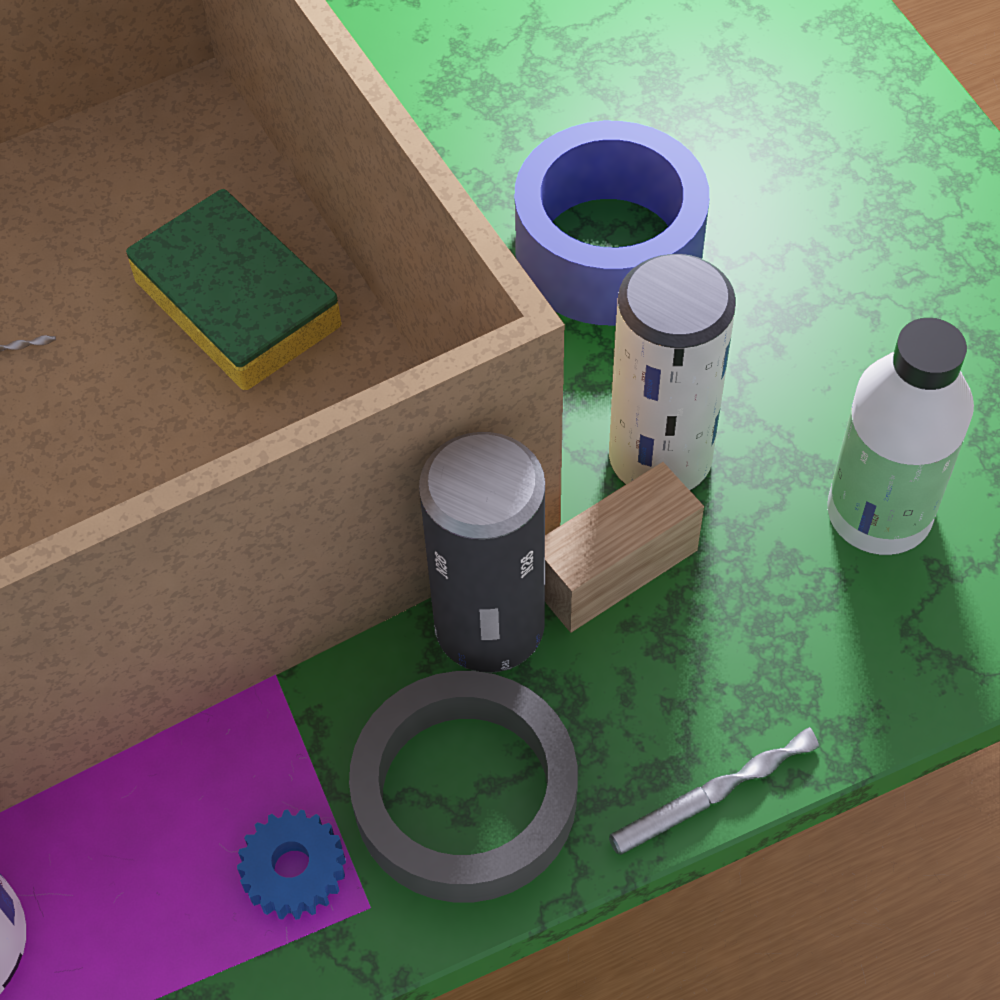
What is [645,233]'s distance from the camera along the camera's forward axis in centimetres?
97.9

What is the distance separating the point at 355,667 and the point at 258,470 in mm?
170

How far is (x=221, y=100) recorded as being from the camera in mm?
1035

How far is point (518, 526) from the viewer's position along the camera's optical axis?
72.9 centimetres

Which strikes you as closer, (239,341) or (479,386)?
(479,386)

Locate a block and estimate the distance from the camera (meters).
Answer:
(620, 545), 0.825 meters

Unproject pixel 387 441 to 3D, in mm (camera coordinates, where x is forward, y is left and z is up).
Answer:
(733, 47, 24)

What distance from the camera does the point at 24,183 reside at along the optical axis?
39.51 inches

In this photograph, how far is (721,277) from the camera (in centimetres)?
79.1

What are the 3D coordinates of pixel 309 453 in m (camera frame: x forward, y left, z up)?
(0.710, 0.077, 0.019)

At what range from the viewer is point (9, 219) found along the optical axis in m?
0.990

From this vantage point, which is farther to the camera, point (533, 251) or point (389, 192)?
point (533, 251)

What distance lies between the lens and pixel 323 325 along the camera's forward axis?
3.052 feet

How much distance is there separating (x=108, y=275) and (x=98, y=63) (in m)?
0.136

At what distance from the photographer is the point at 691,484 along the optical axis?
34.65 inches

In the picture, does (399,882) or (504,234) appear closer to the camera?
(399,882)

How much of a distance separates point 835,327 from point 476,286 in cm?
25.1

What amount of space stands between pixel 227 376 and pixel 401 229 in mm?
142
